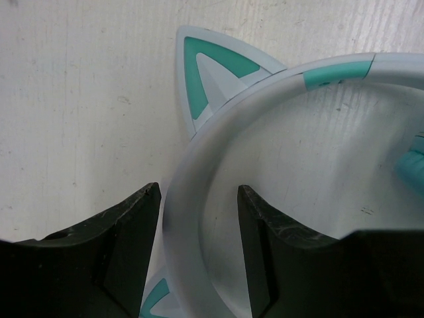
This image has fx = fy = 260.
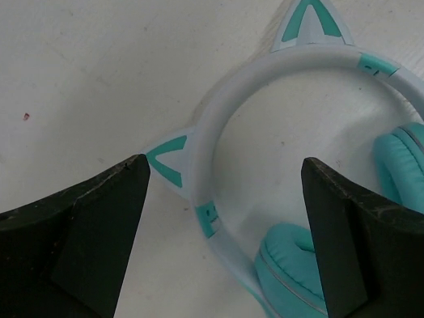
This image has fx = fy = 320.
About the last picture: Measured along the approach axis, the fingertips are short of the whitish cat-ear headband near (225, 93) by 93 millimeters.
